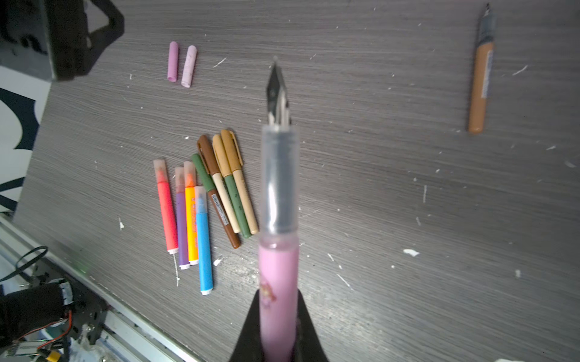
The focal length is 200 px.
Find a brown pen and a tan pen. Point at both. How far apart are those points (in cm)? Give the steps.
Brown pen: at (202, 171), depth: about 28.1 cm
Tan pen: at (228, 137), depth: about 27.4 cm
Difference across the image: about 5.6 cm
Depth difference = 28.1 - 27.4 = 0.7 cm
Total distance = sqrt(difference across the image^2 + depth difference^2) = sqrt(5.6^2 + 0.7^2) = 5.6 cm
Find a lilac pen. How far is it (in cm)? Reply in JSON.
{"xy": [180, 174], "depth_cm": 29.3}
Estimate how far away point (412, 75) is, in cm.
21.9
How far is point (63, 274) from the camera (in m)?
0.36
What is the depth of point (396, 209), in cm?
21.2
